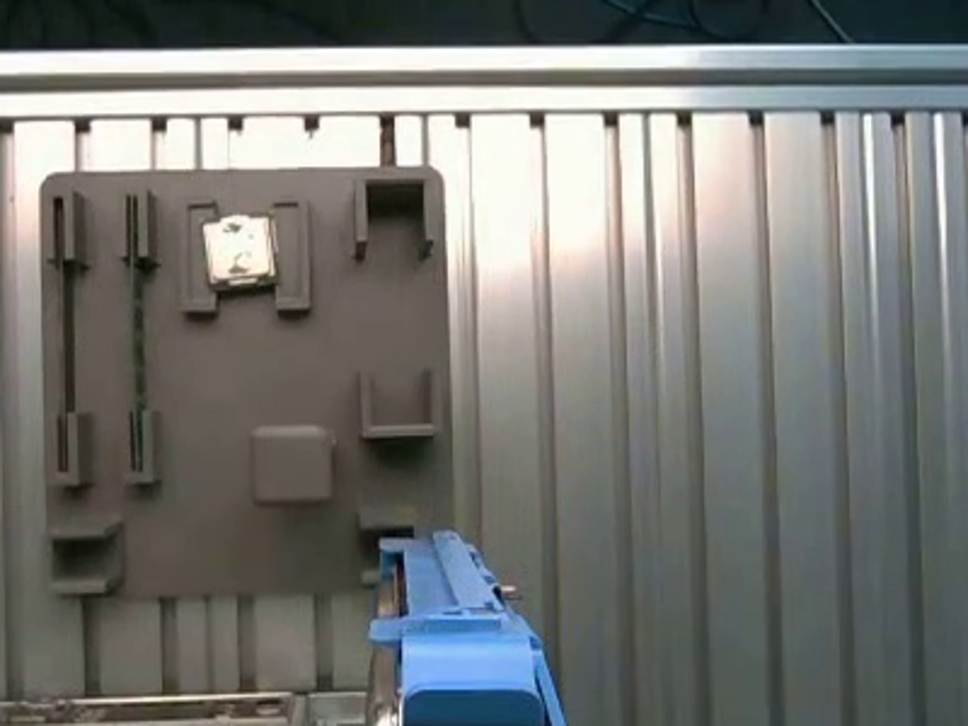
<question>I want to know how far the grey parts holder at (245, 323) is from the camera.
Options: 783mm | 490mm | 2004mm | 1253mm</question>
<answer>490mm</answer>
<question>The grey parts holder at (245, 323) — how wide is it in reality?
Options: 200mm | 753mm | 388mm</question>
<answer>200mm</answer>
